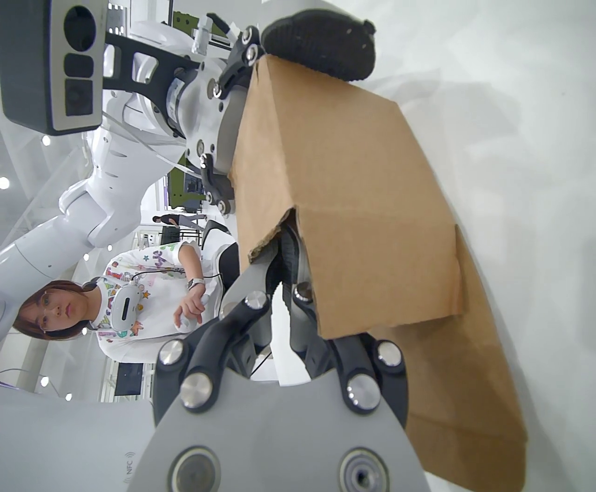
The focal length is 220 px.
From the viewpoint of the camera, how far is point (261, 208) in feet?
0.31

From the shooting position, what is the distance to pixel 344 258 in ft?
0.25

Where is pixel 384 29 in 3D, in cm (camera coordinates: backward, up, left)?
(-12.8, 12.4, -5.4)

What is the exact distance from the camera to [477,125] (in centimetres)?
8.6

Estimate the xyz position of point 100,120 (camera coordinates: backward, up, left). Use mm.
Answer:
(-109, 59, 104)

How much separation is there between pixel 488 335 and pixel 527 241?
40 millimetres

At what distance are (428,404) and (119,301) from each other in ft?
2.89

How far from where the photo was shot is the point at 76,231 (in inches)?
13.77

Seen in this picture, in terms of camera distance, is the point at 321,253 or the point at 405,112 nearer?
the point at 321,253

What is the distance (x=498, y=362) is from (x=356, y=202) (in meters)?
0.08

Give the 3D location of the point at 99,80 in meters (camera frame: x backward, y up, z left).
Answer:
(-0.102, 0.076, 0.100)

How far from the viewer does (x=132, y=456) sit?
277 mm

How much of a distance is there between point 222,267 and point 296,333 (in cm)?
78.6

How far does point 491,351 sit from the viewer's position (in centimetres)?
8.1

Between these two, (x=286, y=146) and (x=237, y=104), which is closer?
(x=286, y=146)

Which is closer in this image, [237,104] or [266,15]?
[266,15]

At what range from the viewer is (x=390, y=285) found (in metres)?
0.08

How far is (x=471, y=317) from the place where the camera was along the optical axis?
0.09 metres

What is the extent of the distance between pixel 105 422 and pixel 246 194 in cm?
44.7

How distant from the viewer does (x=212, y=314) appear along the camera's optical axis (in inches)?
30.88

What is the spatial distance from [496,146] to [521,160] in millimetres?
11
